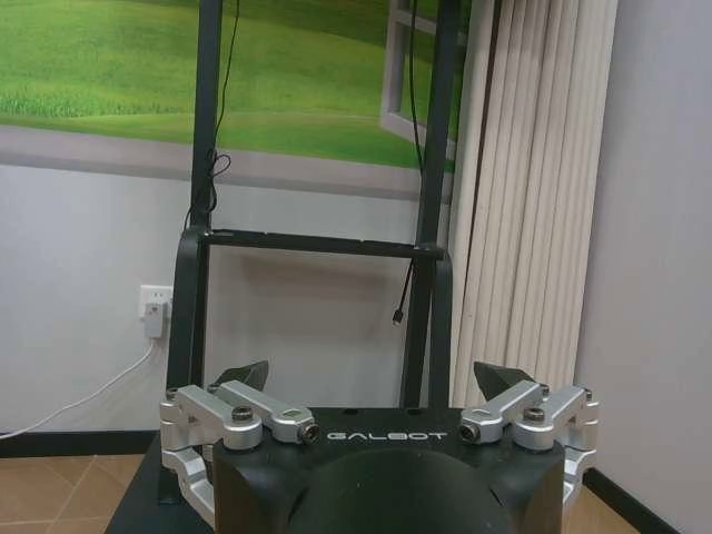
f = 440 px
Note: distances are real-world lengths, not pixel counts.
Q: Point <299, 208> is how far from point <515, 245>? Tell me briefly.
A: About 54.3 cm.
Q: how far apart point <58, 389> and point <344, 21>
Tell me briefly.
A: Around 111.5 cm, point to point.
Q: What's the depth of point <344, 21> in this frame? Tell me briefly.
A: That's 104.5 cm.
